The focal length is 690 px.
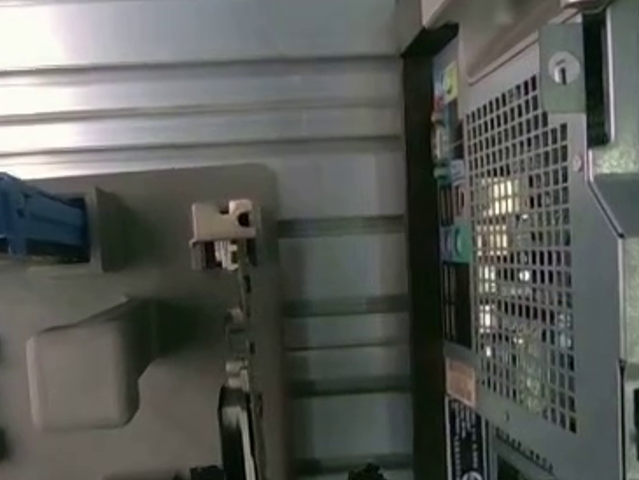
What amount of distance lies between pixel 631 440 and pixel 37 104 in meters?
0.289

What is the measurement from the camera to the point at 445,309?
327 millimetres

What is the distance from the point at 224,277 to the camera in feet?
1.093

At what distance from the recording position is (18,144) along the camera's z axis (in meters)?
0.328

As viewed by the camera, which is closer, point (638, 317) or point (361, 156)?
point (638, 317)

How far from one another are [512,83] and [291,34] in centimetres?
13.7

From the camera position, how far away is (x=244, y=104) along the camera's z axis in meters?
0.341

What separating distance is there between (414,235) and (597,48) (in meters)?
0.143

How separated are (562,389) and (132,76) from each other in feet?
0.789

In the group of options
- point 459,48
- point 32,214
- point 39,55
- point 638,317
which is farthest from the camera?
point 39,55

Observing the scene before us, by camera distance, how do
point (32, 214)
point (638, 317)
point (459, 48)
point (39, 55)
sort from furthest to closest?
point (39, 55)
point (459, 48)
point (32, 214)
point (638, 317)

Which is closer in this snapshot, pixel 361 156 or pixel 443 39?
pixel 443 39

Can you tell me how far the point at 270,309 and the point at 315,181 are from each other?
0.219 ft

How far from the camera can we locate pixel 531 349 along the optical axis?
0.236 metres

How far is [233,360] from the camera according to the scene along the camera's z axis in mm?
260

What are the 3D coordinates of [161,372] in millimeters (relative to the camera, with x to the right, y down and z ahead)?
(-77, 64, 328)

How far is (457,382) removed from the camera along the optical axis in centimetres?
31.3

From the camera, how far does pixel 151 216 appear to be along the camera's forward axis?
0.329 metres

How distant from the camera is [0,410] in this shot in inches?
12.38

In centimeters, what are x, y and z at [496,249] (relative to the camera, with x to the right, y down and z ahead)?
(6.6, 0.4, 26.5)

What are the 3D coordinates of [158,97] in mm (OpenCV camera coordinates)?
(-79, -70, 336)

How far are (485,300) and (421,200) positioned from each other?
70 millimetres

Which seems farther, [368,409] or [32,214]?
[368,409]
